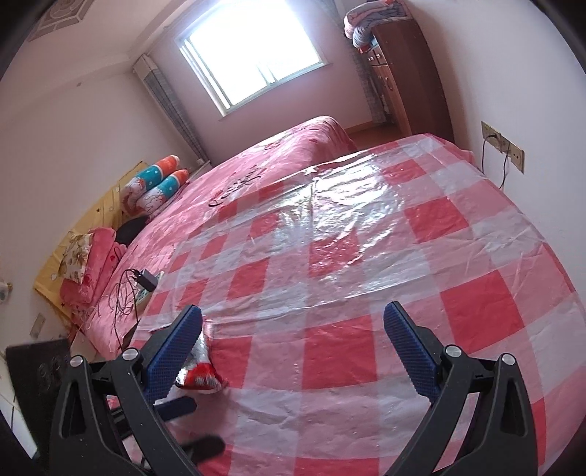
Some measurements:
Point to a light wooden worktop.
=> Not visible
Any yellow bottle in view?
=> No
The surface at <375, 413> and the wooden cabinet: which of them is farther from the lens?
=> wooden cabinet
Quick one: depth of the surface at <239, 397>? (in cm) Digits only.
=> 15.8
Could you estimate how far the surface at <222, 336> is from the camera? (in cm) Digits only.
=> 22.3
